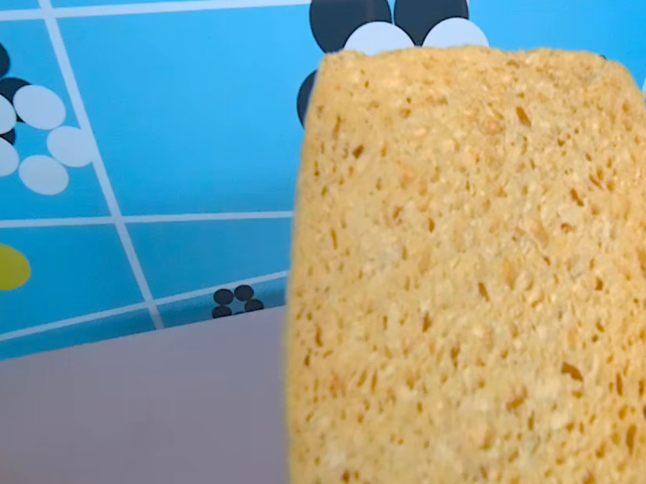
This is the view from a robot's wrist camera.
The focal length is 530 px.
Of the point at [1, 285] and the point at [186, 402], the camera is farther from the point at [1, 285].
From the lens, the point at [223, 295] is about 19.6 in away.
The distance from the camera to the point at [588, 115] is 3.7 in.
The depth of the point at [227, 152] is 17.3 in.
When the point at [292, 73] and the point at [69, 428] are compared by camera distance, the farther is the point at [292, 73].
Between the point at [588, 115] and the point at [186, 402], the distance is 8.5 in.
